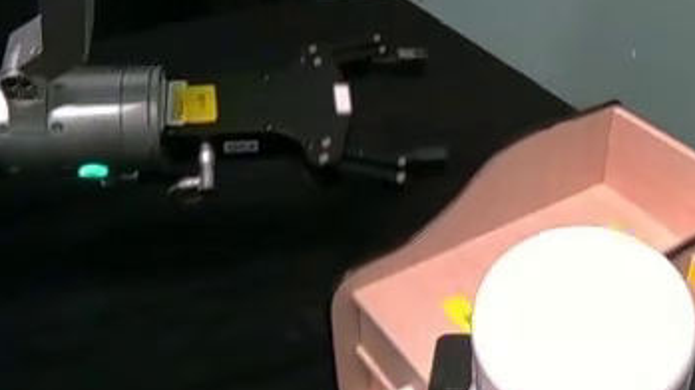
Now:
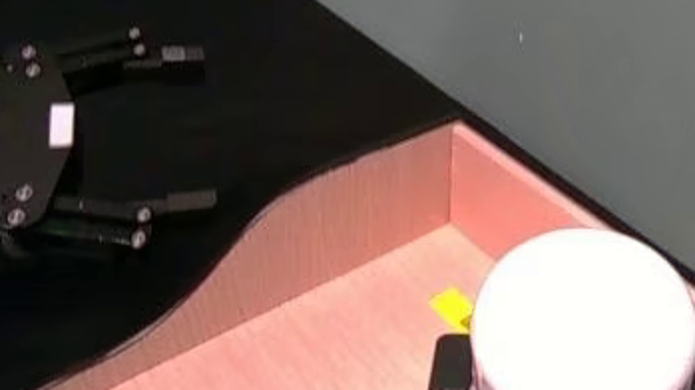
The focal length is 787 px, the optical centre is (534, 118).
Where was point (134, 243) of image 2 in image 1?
[398, 180]
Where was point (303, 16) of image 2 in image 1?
[437, 37]
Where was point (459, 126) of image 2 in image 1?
[617, 108]
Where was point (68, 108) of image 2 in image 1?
[345, 87]
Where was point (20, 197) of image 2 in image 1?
[325, 145]
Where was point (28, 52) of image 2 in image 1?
[313, 49]
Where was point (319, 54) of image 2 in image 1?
[455, 68]
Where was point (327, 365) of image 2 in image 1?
hidden
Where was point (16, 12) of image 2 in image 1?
[208, 30]
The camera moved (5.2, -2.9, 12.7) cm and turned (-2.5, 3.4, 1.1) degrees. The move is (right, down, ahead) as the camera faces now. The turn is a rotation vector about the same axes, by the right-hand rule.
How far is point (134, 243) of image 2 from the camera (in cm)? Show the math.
In image 1: (398, 180)
Lens distortion: small
Without the rotation = (398, 180) rotated by (2.5, -3.4, -1.1) degrees = (351, 149)
Shift in x = 351 - 134 = 217 px
Pixels from centre = 351 - 534 = -183 px
Depth = (focal length · move right - pixels from centre · move ahead) / shift = (787 · 5.2 - (-183) · 12.7) / 217 = (4092.4 - (-2324.1)) / 217 = 6416.5 / 217 = 29.6 cm
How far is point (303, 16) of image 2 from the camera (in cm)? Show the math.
In image 1: (437, 37)
Lens distortion: small
Without the rotation = (437, 37) rotated by (2.5, -3.4, -1.1) degrees = (387, 4)
Shift in x = 387 - 303 = 84 px
Pixels from centre = 387 - 534 = -147 px
Depth = (focal length · move right - pixels from centre · move ahead) / shift = (787 · 5.2 - (-147) · 12.7) / 84 = (4092.4 - (-1866.9)) / 84 = 5959.3 / 84 = 70.9 cm
